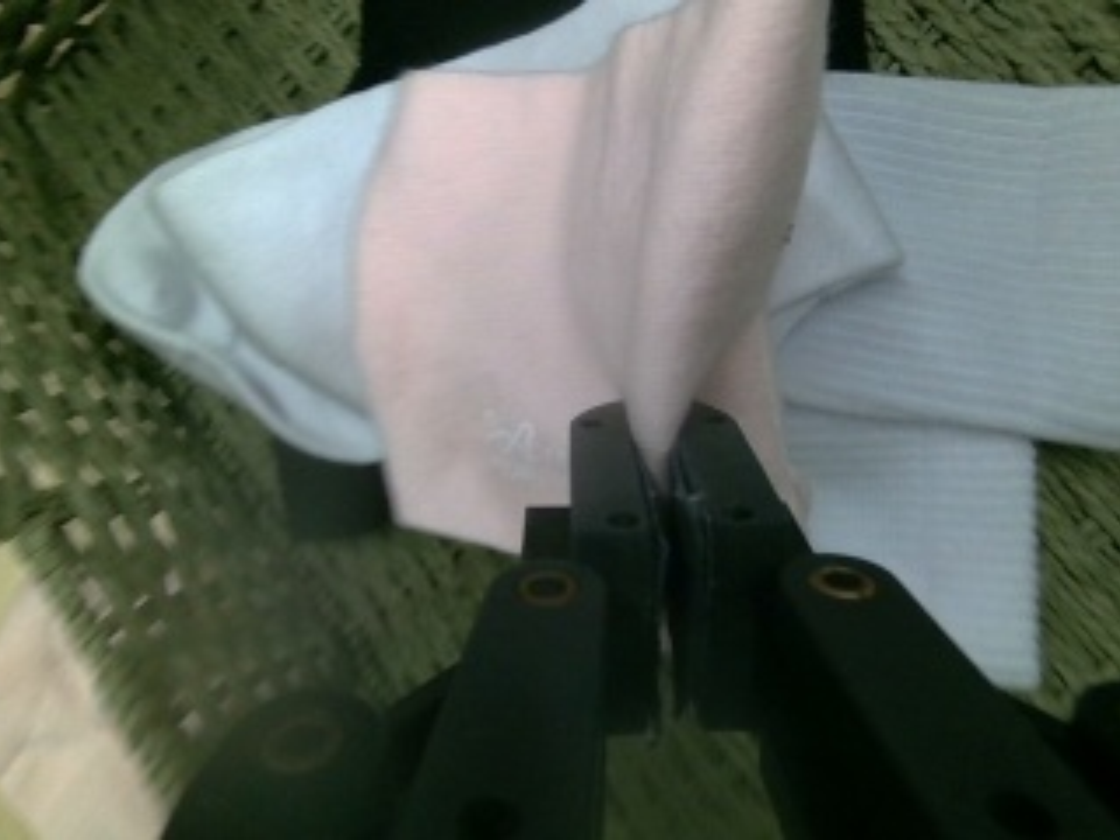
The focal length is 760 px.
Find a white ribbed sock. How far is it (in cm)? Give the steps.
Position in the image: (992, 341)
Edge pixels: (958, 421), (984, 86)
Size in pixels = √((984 − 958)² + (421 − 86)²) = 336 px
True size ≈ 6.8 cm
Distance = focal length × true size / size in pixels = 760 × 6.8 / 336 = 15.4 cm
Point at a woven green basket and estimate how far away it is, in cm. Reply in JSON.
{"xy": [22, 428], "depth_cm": 15.2}
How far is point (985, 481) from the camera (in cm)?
14.7
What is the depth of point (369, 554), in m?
0.193
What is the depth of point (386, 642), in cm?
19.1
